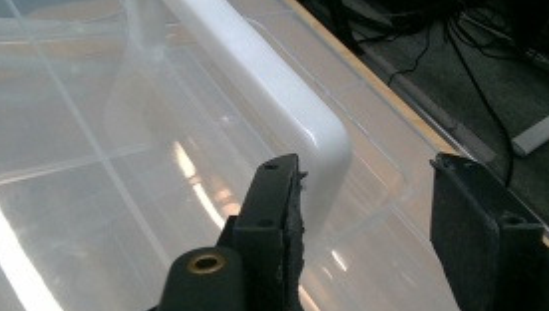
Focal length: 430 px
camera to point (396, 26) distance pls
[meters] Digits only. 1.61
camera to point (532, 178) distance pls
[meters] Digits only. 1.25
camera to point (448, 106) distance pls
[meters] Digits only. 1.42
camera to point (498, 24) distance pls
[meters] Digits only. 1.73
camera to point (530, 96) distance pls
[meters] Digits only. 1.47
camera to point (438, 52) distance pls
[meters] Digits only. 1.58
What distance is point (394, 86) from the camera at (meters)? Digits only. 1.46
